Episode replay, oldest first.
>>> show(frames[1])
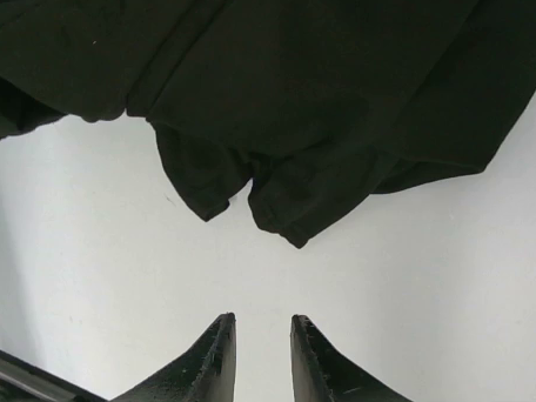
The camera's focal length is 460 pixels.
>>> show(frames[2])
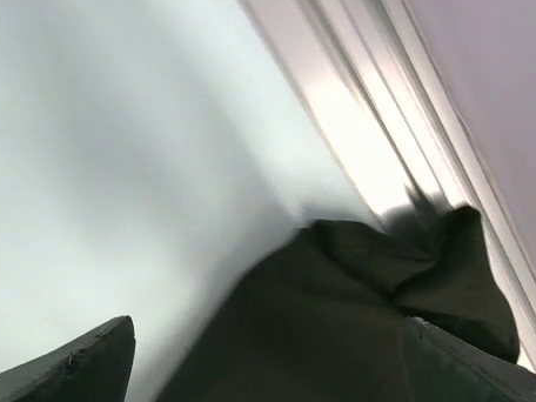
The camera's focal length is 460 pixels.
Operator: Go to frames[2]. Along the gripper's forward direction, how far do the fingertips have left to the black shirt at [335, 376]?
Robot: approx. 0.029 meters
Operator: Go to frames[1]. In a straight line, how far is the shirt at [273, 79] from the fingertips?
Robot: approx. 0.146 meters
